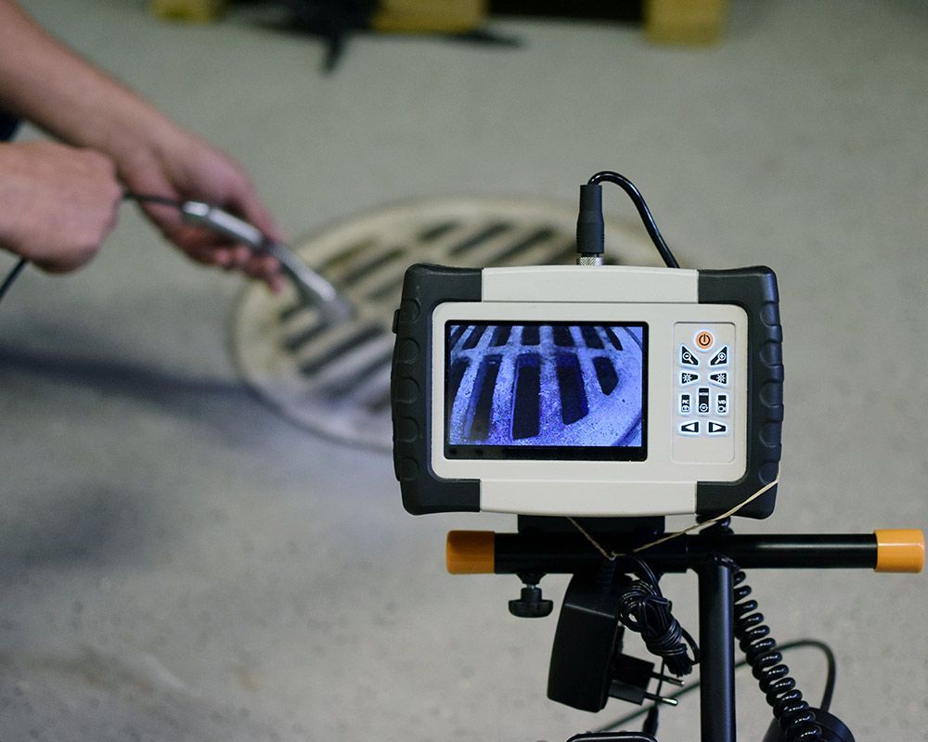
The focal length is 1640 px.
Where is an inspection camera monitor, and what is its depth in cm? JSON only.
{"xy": [586, 390], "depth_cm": 83.8}
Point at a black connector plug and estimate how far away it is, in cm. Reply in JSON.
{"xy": [590, 225], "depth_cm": 86.2}
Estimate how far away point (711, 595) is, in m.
0.86
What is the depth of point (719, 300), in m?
0.82
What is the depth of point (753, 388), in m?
0.82
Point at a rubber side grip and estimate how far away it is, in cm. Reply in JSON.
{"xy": [759, 389], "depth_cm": 82.2}
